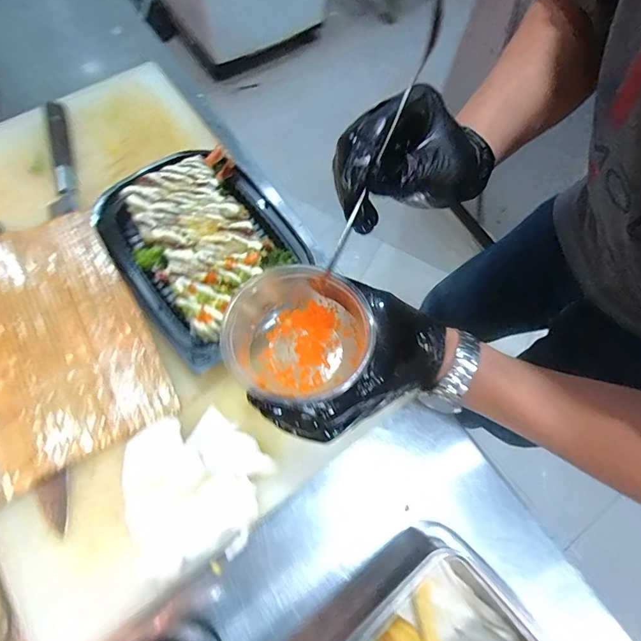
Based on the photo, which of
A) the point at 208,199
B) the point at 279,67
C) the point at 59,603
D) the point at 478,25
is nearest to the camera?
the point at 59,603

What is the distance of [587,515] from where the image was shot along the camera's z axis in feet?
3.891

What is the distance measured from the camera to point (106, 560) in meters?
0.360

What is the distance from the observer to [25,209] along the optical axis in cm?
47.2

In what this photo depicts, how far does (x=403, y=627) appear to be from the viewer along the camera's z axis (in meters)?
0.318

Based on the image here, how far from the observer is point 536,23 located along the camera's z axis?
1.087 ft

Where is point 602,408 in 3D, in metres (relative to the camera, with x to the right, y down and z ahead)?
(0.211, 0.065, 0.304)

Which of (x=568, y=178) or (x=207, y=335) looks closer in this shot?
(x=207, y=335)

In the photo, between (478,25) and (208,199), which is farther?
(478,25)

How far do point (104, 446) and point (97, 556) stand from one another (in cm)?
9.2

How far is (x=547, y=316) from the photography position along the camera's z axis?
1.794 feet

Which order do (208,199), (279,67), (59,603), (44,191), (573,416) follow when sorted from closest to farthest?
(573,416) < (59,603) < (208,199) < (44,191) < (279,67)

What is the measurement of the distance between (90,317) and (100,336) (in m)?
0.026

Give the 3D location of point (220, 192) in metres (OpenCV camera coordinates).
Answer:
(-0.116, -0.147, 0.447)

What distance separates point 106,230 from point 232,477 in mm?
305

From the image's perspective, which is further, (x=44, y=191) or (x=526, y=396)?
(x=44, y=191)

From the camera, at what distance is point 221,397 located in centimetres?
40.7

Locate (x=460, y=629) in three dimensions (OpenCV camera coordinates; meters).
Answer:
(0.121, 0.266, 0.361)

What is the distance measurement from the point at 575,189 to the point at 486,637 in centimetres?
51.7

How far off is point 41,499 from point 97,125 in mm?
445

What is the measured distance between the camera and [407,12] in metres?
1.727

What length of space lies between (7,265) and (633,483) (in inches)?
23.28

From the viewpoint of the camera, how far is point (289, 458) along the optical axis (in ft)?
1.237
